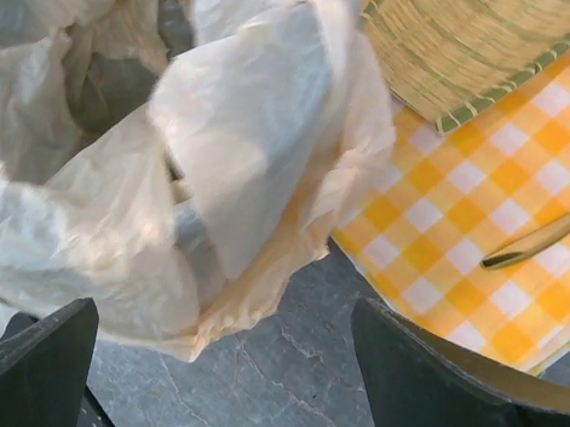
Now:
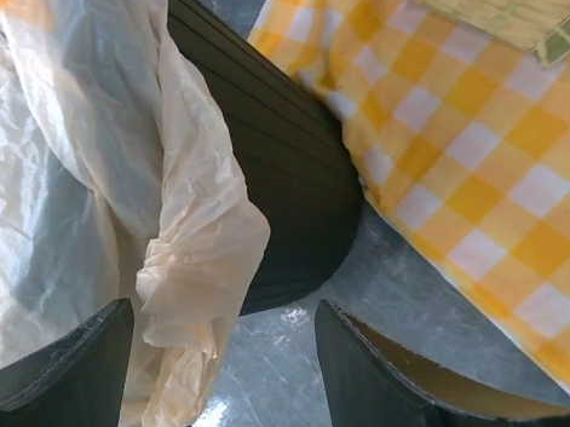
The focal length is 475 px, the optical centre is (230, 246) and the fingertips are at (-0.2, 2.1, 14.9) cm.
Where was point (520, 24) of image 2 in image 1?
[427, 103]
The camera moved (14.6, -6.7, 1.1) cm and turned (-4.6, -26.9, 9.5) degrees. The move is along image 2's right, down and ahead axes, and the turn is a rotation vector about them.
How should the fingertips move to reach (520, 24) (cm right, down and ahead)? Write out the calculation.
In image 1: (427, 103)
Lens distortion: small
With the camera's turn undone = (427, 103) rotated by (4.6, 26.9, -9.5) degrees = (751, -78)
Parallax in x = 751 − 520 = 231 px
Pixels from centre = 751 − 230 = 521 px
Depth = (focal length × move right − pixels from centre × move ahead) ÷ parallax = (475 × 14.6 − 521 × 1.1) ÷ 231 = (6935 − 573.1) ÷ 231 = 6361.9 ÷ 231 = 27.5 cm
Right of the camera ≈ 17.1 cm
Down from the camera ≈ -13.1 cm
Offset = (right, down, depth) − fingertips = (17.1, -13.1, 27.5) − (-0.2, 2.1, 14.9) = (17.3, -15.2, 12.6) cm
Between the fingers? no
